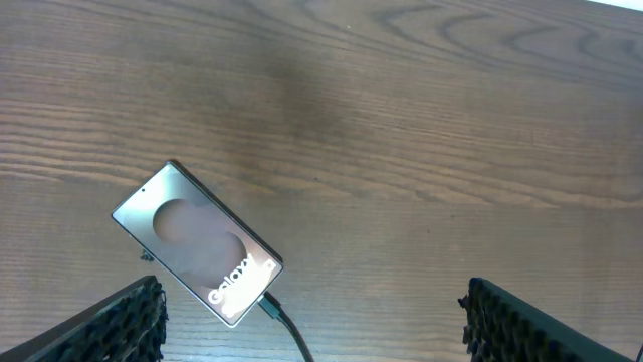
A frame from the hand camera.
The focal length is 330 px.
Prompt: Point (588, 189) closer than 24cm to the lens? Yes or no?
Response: no

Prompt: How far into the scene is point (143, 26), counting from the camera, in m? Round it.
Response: 0.38m

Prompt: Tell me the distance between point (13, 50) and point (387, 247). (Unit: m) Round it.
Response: 0.46m

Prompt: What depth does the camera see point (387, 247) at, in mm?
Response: 377mm

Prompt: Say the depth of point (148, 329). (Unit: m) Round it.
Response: 0.09m

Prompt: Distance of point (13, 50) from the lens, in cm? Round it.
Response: 34cm

